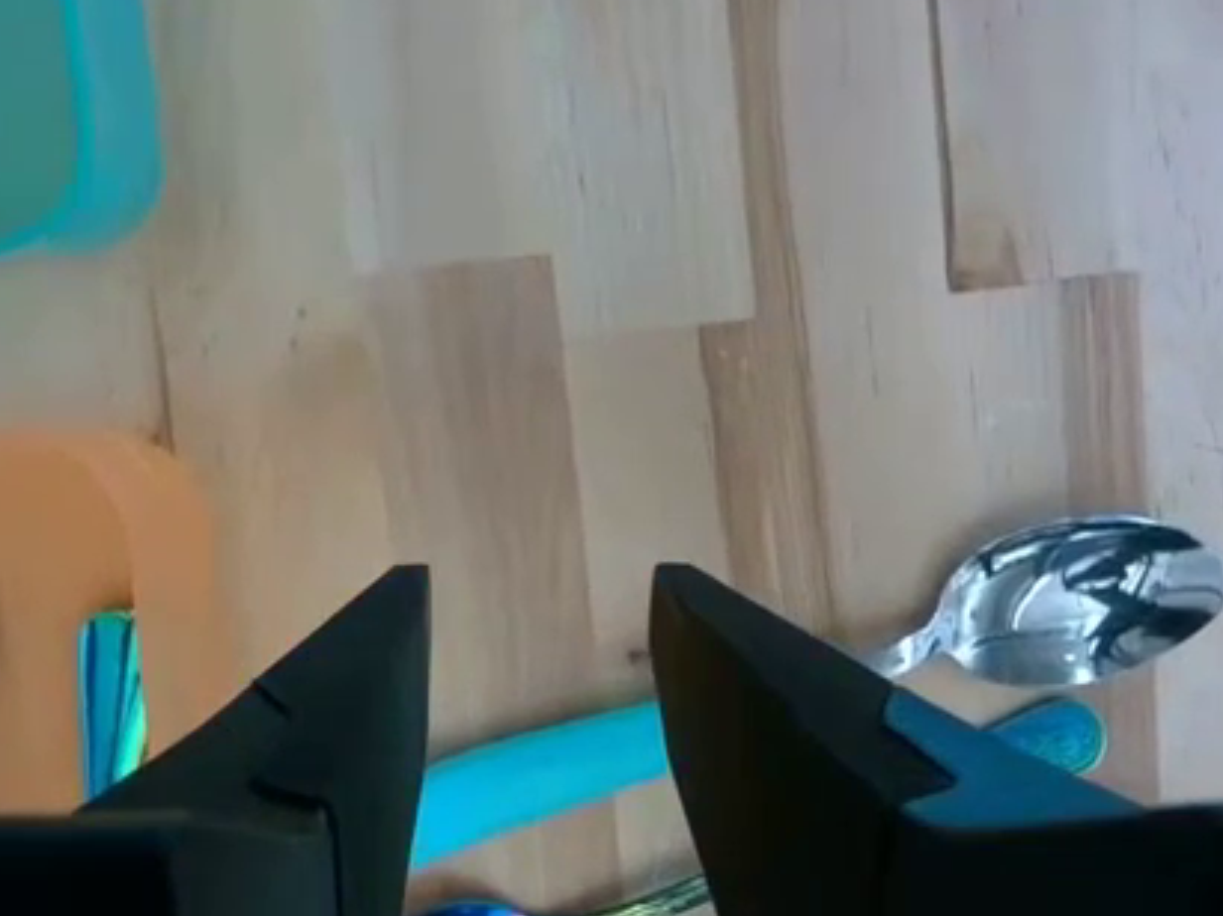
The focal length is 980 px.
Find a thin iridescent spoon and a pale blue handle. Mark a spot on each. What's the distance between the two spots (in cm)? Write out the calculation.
Thin iridescent spoon: pixel (108, 634), depth ≈ 21.7 cm
Pale blue handle: pixel (546, 771), depth ≈ 21.7 cm
Difference in the image plane ≈ 10.3 cm
Depth difference = 21.7 - 21.7 = 0.0 cm
Distance = √(difference in the image plane² + depth difference²) = √(10.3² + 0.0²) = 10.3 cm
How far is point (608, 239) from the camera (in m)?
0.212
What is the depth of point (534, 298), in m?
0.213
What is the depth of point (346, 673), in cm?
7.6
